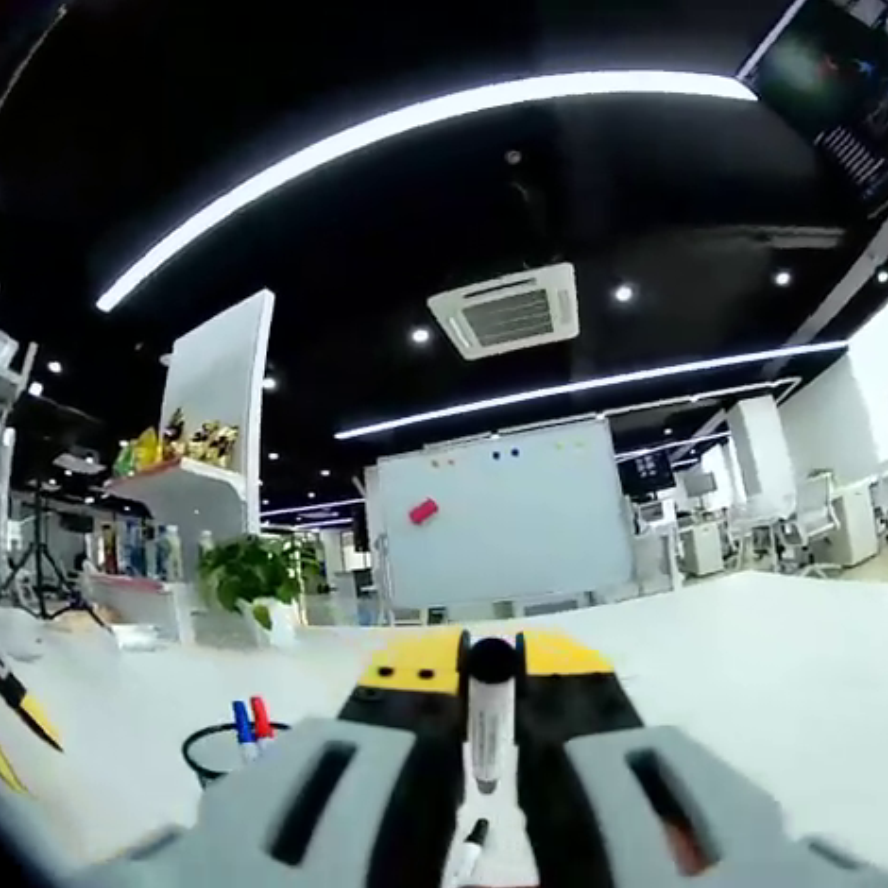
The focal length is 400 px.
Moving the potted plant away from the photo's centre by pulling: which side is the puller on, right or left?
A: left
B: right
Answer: A
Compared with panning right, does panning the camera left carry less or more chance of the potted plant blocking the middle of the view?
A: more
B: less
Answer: A
